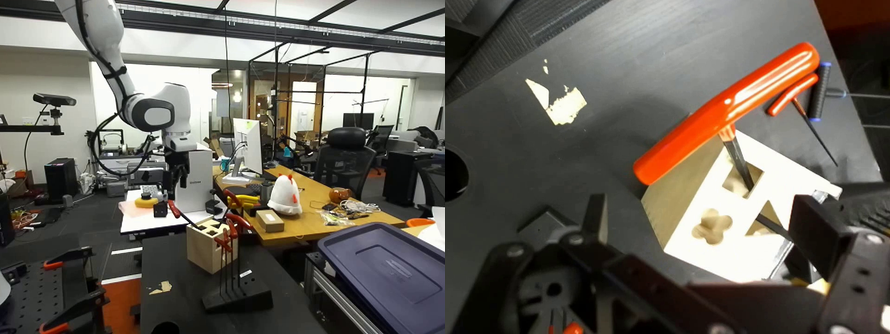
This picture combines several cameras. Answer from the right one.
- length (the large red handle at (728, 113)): 13 cm
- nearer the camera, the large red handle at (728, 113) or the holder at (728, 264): the large red handle
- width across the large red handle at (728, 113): 2 cm
